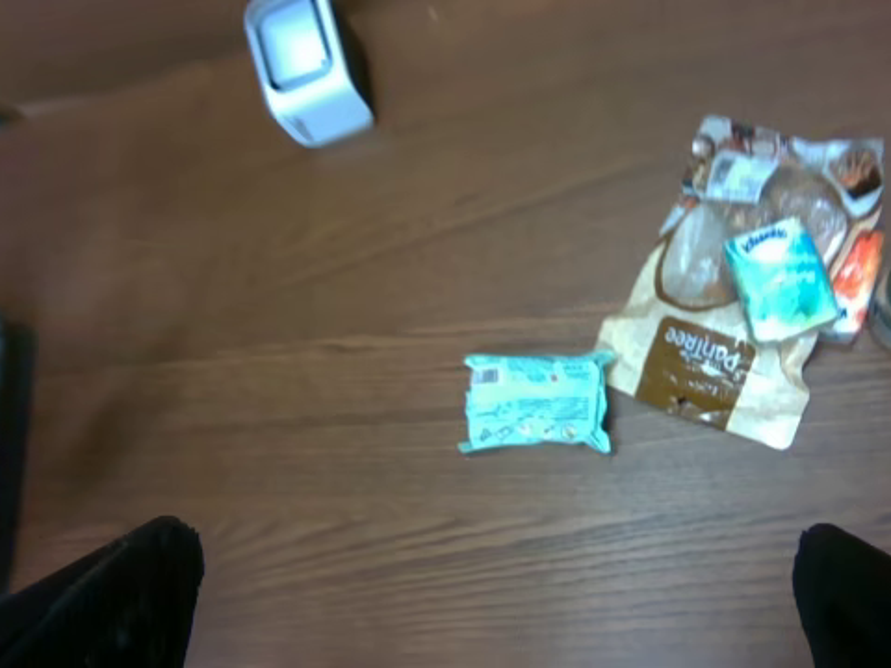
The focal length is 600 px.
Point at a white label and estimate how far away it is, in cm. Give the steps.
Location: (739, 175)
Endpoints: (710, 174), (765, 182)
Size in the image = √((765 - 710)² + (182 - 174)²) = 56 px
Real size ≈ 4.3 cm
Distance = focal length · real size / size in the image = 600 · 4.3 / 56 = 46.1 cm
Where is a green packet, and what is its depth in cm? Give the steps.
Location: (537, 405)
Endpoints: (466, 402), (606, 402)
Size in the image = 606 - 466 = 140 px
Real size ≈ 11.2 cm
Distance = focal length · real size / size in the image = 600 · 11.2 / 140 = 48.0 cm
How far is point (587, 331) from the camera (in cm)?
48.6
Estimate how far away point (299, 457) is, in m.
0.549
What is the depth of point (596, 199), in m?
0.511
